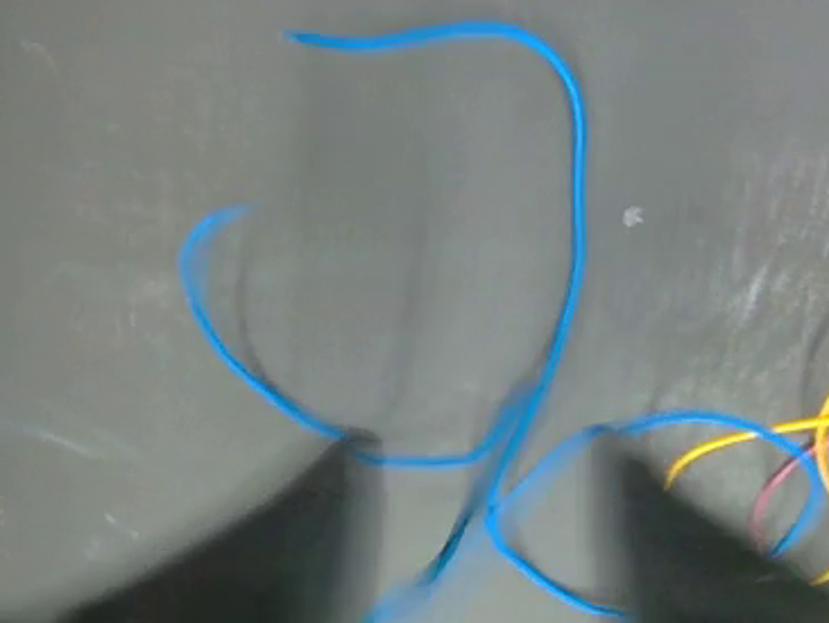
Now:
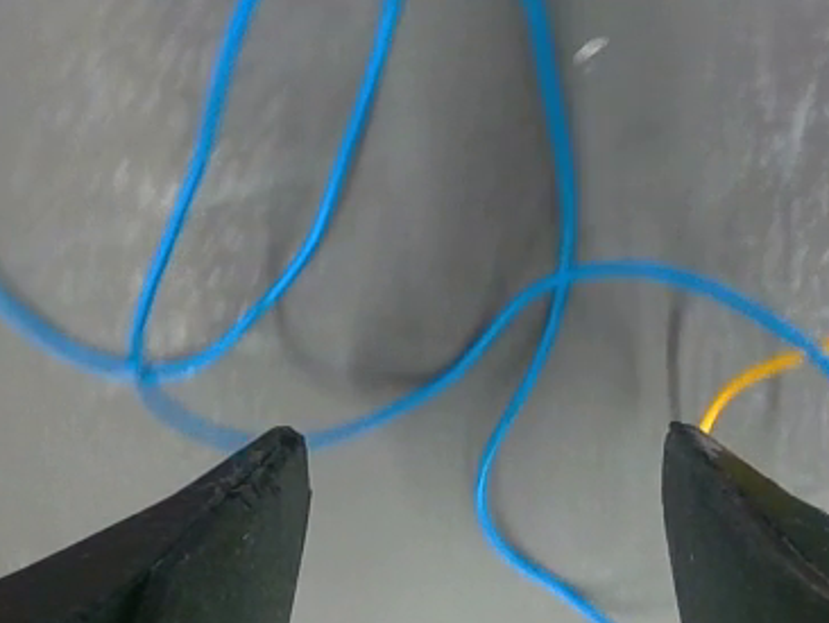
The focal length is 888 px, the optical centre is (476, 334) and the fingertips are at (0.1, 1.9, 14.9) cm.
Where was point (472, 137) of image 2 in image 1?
[539, 256]
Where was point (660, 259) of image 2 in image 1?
[651, 362]
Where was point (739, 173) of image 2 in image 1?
[712, 313]
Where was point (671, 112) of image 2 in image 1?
[675, 265]
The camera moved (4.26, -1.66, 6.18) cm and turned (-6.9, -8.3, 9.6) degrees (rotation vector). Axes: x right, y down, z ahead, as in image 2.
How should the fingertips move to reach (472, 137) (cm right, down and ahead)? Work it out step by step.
Same point in image 1: (539, 256)
Lens distortion: small
With the camera's turn undone = (539, 256) rotated by (6.9, 8.3, -9.6) degrees = (649, 123)
Shift in x = 649 - 472 = 177 px
Pixels from centre = 649 - 476 = 173 px
Depth = (focal length × move right - pixels from centre × move ahead) / shift = (888 × 4.26 - 173 × 6.18) / 177 = (3782.88 - 1069.14) / 177 = 2713.74 / 177 = 15.3 cm
Right of the camera = (x - centre x) × depth / focal length = (472 - 476) × 15.3 / 888 = -0.1 cm
Down from the camera = (y - centre y) × depth / focal length = (137 - 334) × 15.3 / 888 = -3.4 cm
From the fingertips = (right, down, depth) - fingertips = (-0.1, -3.4, 15.3) - (0.1, 1.9, 14.9) = (-0.2, -5.3, 0.4) cm
Would closing now pinch that exact spot? no
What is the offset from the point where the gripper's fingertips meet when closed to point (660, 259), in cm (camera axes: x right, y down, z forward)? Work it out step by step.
Same point in image 1: (651, 362)
Lens distortion: small
With the camera's turn undone = (651, 362) rotated by (6.9, 8.3, -9.6) degrees = (784, 212)
Shift in x = 784 - 660 = 124 px
Pixels from centre = 784 - 476 = 308 px
Depth = (focal length × move right - pixels from centre × move ahead) / shift = (888 × 4.26 - 308 × 6.18) / 124 = (3782.88 - 1903.44) / 124 = 1879.44 / 124 = 15.2 cm
Right of the camera = (x - centre x) × depth / focal length = (660 - 476) × 15.2 / 888 = 3.1 cm
Down from the camera = (y - centre y) × depth / focal length = (259 - 334) × 15.2 / 888 = -1.3 cm
From the fingertips = (right, down, depth) - fingertips = (3.1, -1.3, 15.2) - (0.1, 1.9, 14.9) = (3.0, -3.2, 0.3) cm
Would closing now pinch that exact spot? no
